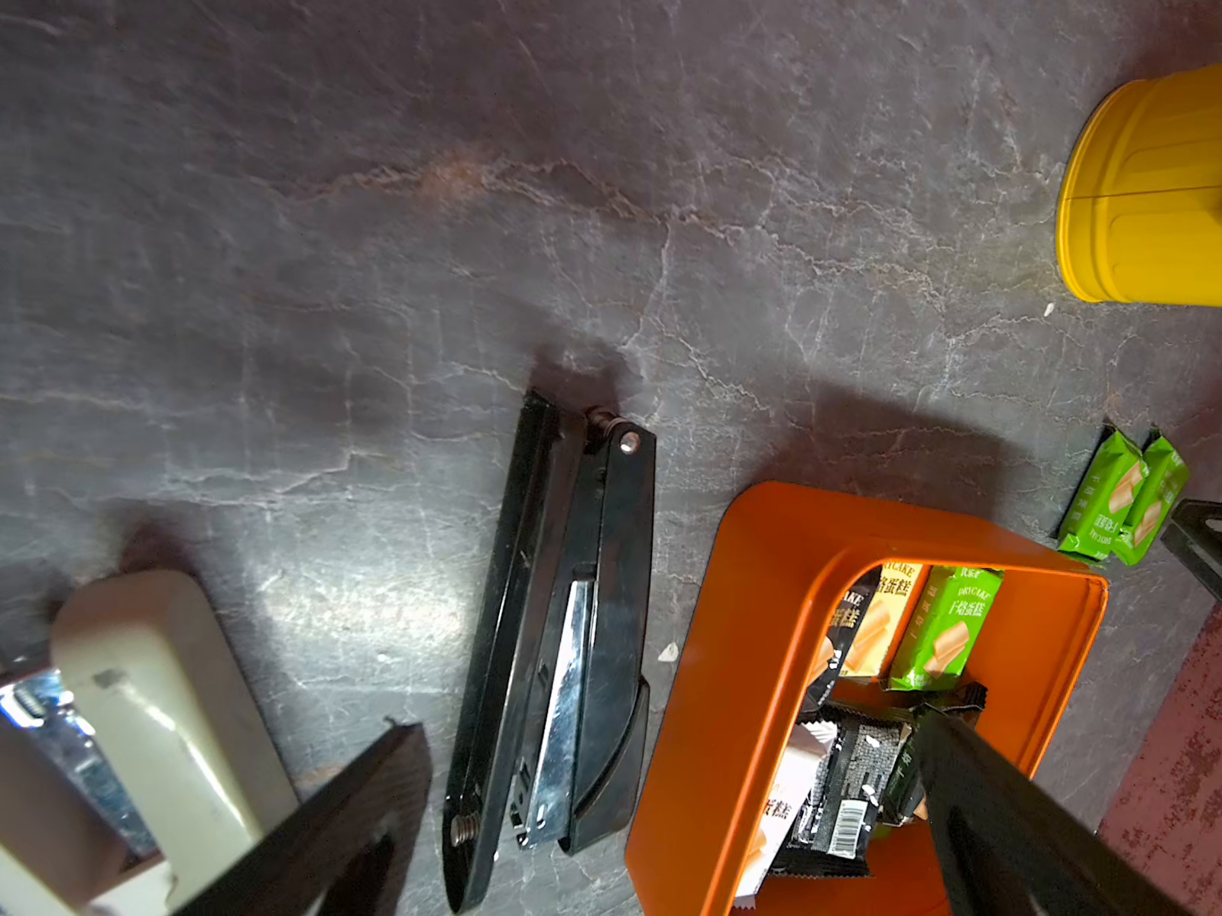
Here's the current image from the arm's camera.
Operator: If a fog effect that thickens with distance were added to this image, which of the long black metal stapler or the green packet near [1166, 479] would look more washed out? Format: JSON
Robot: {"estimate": "the green packet"}
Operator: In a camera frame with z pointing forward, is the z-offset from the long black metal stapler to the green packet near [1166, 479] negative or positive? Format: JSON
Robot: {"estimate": "positive"}
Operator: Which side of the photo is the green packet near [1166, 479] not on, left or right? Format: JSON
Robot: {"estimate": "left"}
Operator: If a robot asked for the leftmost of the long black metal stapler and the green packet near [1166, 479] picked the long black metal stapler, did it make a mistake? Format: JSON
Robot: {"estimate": "no"}
